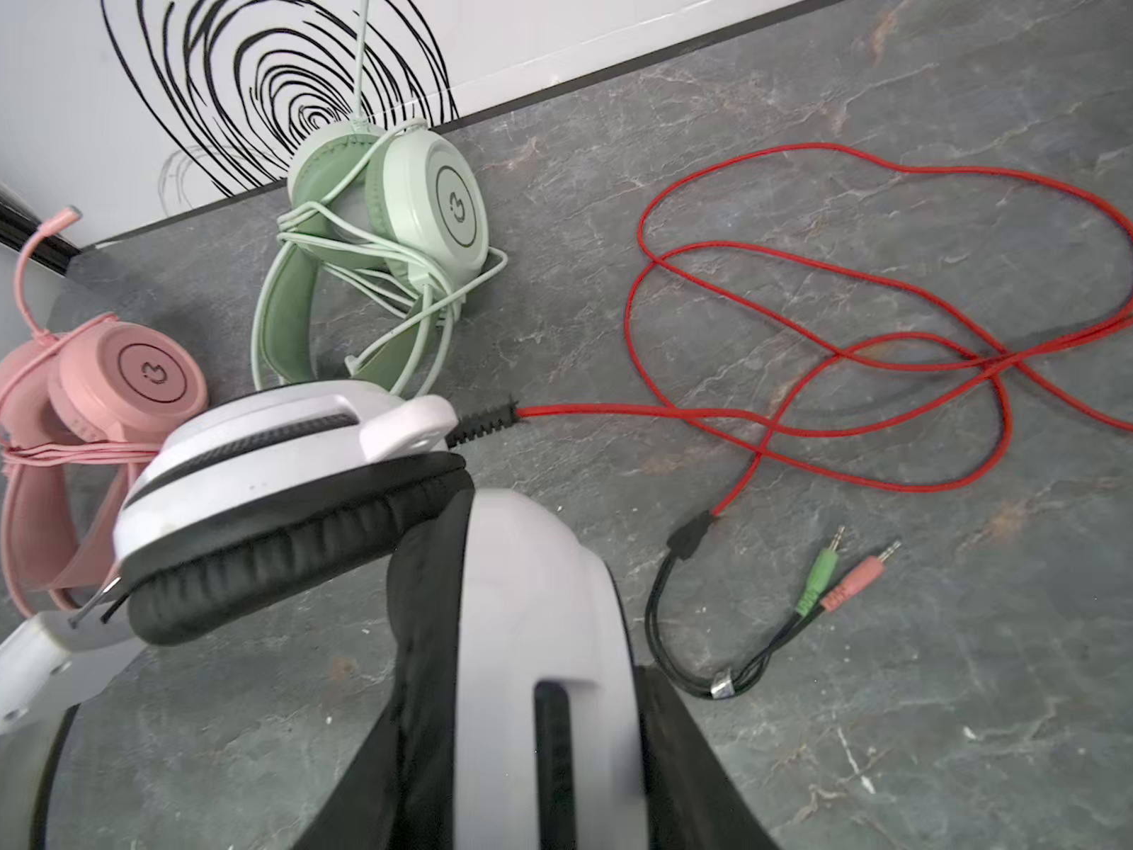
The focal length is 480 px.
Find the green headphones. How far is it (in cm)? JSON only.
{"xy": [408, 249], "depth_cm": 30.1}
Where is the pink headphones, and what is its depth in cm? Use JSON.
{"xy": [92, 391], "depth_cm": 34.7}
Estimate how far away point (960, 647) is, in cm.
22.0
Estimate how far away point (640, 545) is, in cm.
27.9
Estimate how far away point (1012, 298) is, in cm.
26.0
